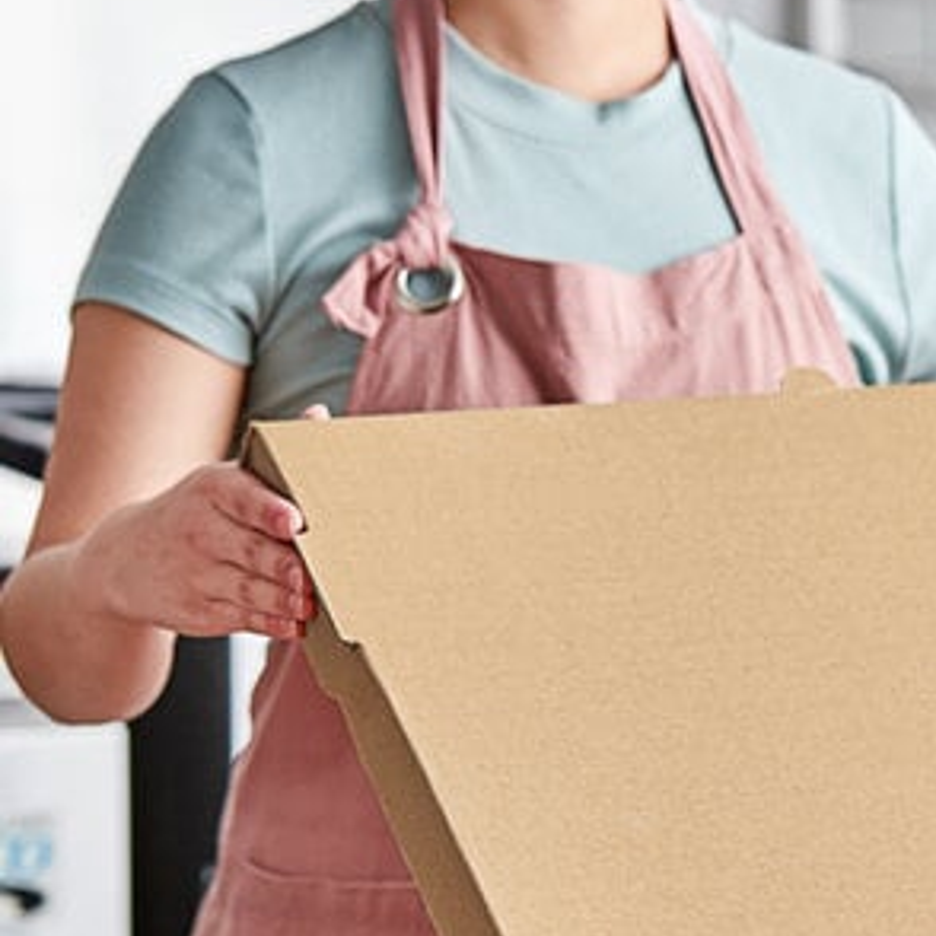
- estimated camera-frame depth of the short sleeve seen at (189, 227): 3.09 m
